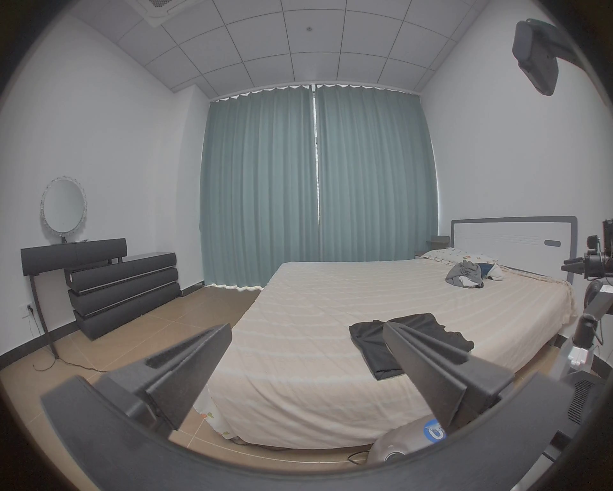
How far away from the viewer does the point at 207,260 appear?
212.6 centimetres

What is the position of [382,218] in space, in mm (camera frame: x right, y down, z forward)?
(962, -340, 1938)

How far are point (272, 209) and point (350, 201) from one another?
0.969m

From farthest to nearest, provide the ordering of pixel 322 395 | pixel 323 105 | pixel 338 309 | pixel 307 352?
pixel 323 105
pixel 338 309
pixel 307 352
pixel 322 395

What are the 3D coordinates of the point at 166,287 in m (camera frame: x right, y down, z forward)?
(-1.571, 0.476, 1.497)

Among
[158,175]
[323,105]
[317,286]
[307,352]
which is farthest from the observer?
[323,105]

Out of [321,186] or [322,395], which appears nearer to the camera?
[322,395]

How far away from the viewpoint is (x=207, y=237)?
2093mm

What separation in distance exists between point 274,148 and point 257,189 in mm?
586

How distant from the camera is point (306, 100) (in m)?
1.844

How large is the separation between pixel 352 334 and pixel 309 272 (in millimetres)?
849

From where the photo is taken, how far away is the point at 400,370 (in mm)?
299

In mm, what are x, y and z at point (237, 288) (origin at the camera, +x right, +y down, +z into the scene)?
(-940, 589, 2159)

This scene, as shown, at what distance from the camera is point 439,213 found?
1.855m

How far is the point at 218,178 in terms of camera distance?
2.017 m

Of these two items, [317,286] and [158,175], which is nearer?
[317,286]

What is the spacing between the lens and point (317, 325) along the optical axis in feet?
1.764

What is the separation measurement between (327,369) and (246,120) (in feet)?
8.995

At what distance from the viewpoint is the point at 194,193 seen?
1.933m

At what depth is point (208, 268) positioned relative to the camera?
2.135 m

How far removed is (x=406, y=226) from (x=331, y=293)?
5.499 ft

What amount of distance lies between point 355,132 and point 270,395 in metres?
2.503

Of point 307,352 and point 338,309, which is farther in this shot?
point 338,309
